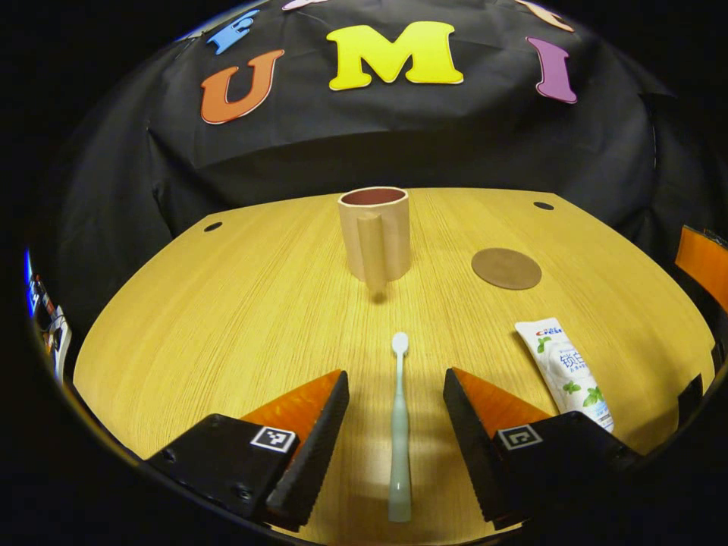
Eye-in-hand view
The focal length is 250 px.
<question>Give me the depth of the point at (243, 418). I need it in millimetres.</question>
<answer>84 mm</answer>
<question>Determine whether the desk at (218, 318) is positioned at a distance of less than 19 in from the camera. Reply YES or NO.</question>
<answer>YES</answer>
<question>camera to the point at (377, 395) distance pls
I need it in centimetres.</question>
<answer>14.9 cm</answer>
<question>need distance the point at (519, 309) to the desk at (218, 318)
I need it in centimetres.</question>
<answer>31.3 cm</answer>
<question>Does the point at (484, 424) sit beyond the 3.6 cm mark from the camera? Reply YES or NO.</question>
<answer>YES</answer>
